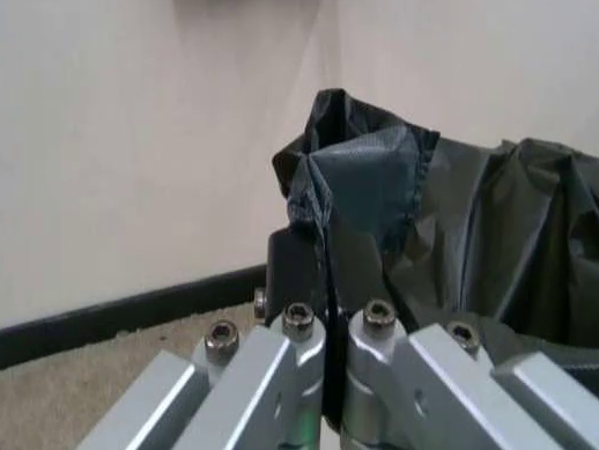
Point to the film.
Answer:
(359,186)

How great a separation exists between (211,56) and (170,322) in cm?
34.1

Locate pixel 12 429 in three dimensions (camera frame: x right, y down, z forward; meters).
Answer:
(-0.402, 0.215, 0.502)

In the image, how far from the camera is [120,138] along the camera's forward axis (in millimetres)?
524

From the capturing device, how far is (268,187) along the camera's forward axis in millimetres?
615

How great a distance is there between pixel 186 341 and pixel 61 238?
0.224m

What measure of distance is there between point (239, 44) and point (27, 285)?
1.399 ft

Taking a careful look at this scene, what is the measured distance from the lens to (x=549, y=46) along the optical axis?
0.680 metres

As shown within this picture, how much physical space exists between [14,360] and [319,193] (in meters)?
0.672

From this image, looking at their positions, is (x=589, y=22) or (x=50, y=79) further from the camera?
(x=589, y=22)

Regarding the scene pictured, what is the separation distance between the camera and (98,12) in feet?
1.528

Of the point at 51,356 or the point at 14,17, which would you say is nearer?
the point at 14,17

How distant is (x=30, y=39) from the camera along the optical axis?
45.4cm

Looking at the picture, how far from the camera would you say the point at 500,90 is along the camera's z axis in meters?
0.681

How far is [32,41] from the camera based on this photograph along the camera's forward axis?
0.454 meters

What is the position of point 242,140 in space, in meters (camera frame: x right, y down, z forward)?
(-0.089, -0.098, 0.578)

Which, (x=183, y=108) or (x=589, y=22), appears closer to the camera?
(x=183, y=108)

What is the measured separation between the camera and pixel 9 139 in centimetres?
48.3
